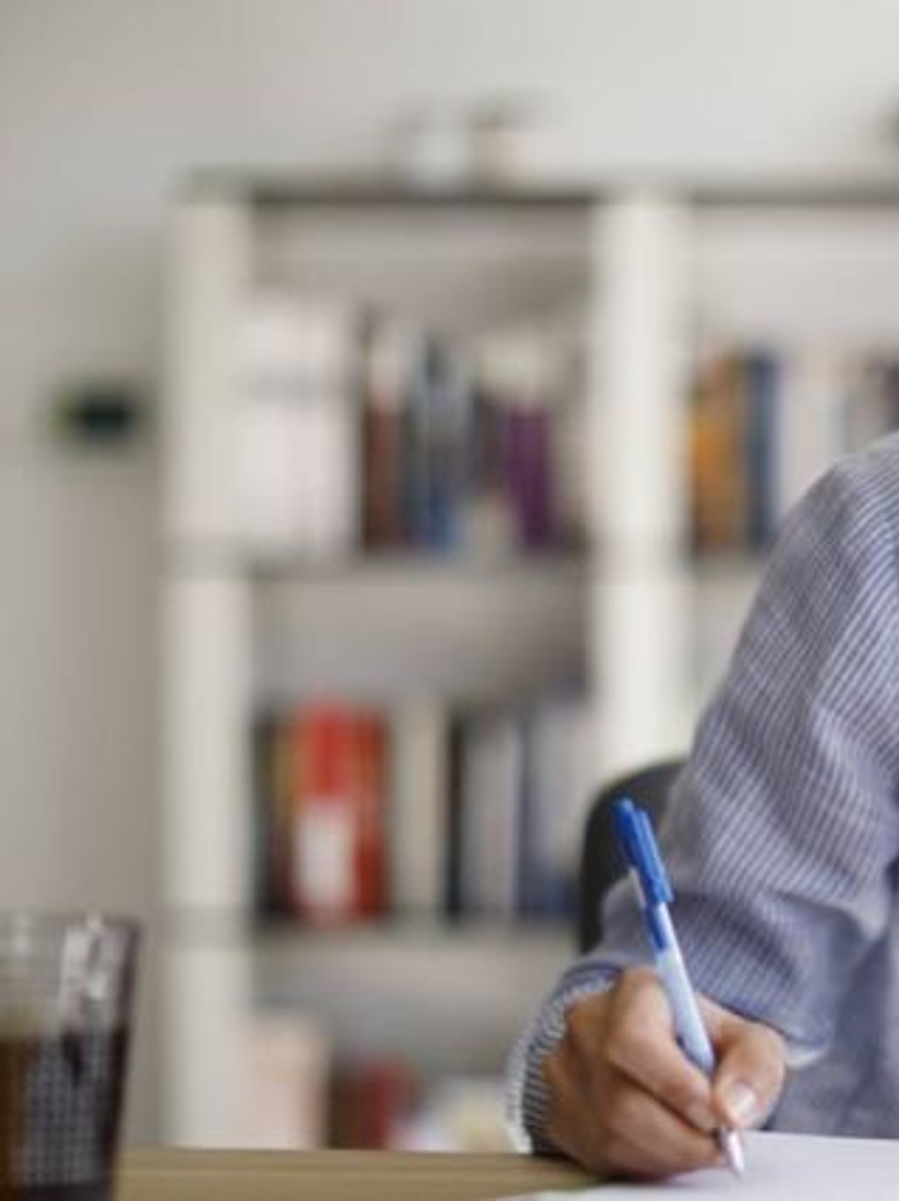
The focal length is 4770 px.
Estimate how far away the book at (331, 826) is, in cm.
485.8
